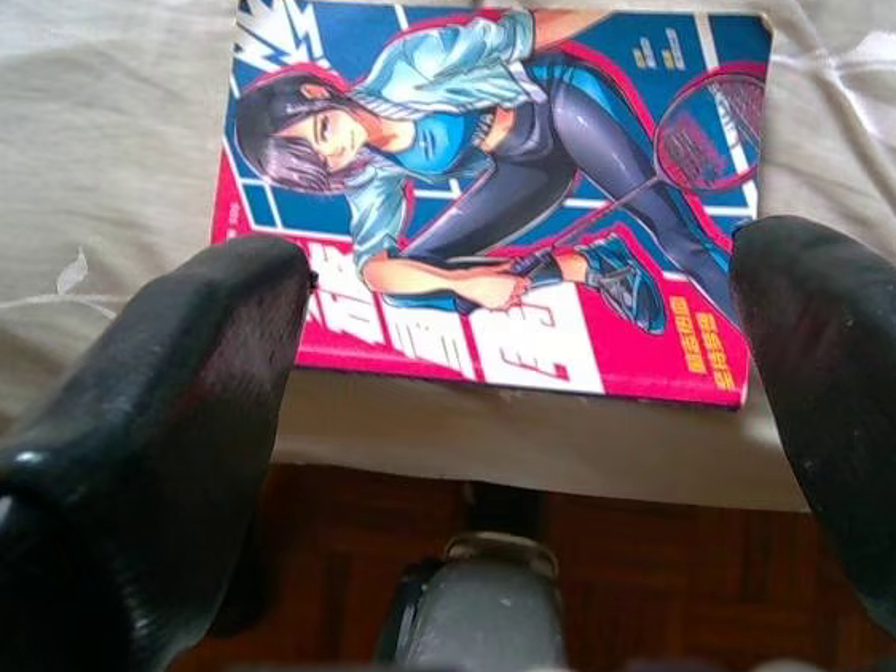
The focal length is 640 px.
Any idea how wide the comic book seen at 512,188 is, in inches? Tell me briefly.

roughly 5.8 inches

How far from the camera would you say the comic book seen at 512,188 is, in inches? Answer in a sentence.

It's about 9.7 inches away.

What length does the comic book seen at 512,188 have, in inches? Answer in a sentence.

I'd say 8.3 inches.

